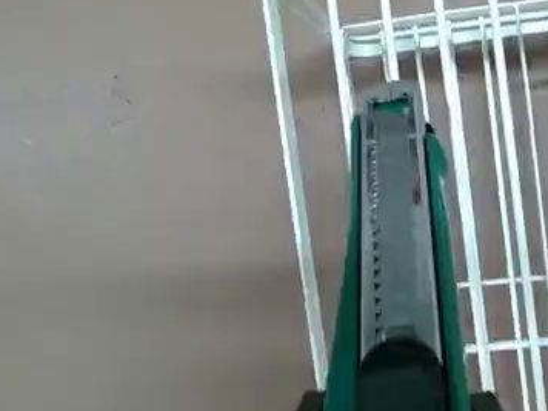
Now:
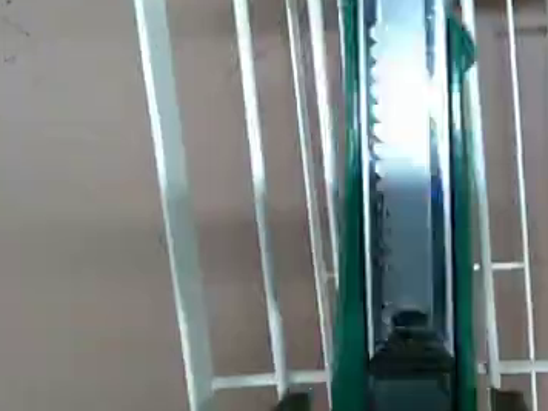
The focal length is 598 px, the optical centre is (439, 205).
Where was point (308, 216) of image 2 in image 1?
hidden
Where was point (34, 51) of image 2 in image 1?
[137, 116]
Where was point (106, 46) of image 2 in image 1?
[197, 110]
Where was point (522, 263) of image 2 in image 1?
[544, 272]
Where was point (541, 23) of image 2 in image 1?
out of view
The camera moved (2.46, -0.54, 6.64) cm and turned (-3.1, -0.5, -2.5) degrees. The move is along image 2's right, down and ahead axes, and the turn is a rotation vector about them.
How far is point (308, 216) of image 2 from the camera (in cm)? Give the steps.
Match in image 1: hidden, so can't triangulate
Depth ~ 30.3 cm
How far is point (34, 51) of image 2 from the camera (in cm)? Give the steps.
Match in image 1: (137, 116)
Lens distortion: small
Corrected for the turn = (137, 116) rotated by (3.1, 0.5, 2.5) degrees = (145, 70)
Shift in x = 145 - 34 = 111 px
Pixels from centre = 145 - 439 = -294 px
Depth = (focal length * move right - pixels from centre * move ahead) / shift = (598 * 2.46 - (-294) * 6.64) / 111 = (1471.08 - (-1952.16)) / 111 = 3423.24 / 111 = 30.8 cm
